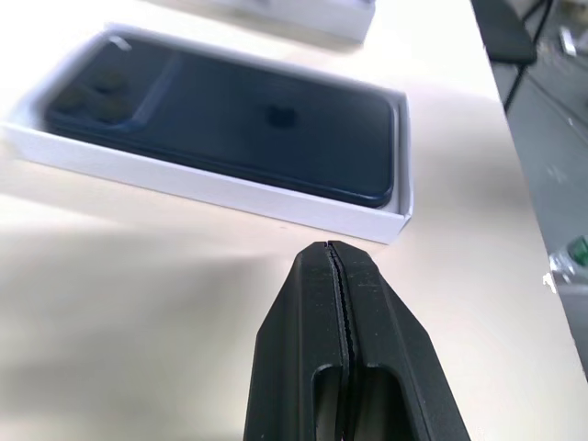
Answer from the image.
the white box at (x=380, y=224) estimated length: 0.172 m.
